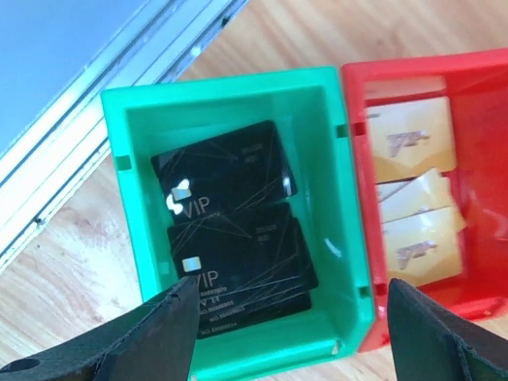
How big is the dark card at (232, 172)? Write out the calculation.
True span ≈ 8.6 cm
Opposite edges: (163, 194), (285, 156)
Span in pixels = √((285 - 163)² + (194 - 156)²) = 128 px
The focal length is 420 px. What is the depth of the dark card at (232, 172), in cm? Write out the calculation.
Distance = focal length × true span / span in pixels = 420 × 8.6 / 128 = 28.2 cm
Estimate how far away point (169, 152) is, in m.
0.27
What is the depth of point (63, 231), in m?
0.27
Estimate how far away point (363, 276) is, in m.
0.23
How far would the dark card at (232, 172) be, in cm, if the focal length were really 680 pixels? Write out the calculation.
Distance = focal length × true span / span in pixels = 680 × 8.6 / 128 = 45.7 cm
